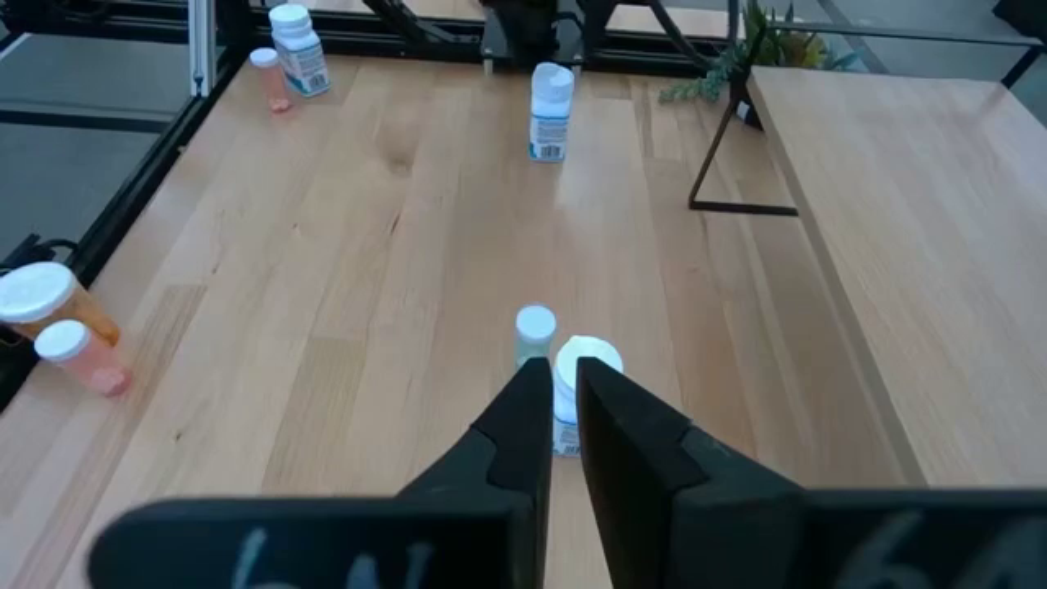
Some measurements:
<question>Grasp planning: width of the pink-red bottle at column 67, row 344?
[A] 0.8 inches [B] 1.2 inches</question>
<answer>[B] 1.2 inches</answer>
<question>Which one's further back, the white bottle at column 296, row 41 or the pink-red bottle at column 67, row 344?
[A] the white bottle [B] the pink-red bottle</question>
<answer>[A] the white bottle</answer>
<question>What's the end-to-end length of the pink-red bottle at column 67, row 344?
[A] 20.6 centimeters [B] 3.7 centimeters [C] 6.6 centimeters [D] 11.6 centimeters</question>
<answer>[C] 6.6 centimeters</answer>
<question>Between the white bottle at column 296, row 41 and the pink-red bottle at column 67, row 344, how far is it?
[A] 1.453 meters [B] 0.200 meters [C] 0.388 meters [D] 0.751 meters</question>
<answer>[C] 0.388 meters</answer>
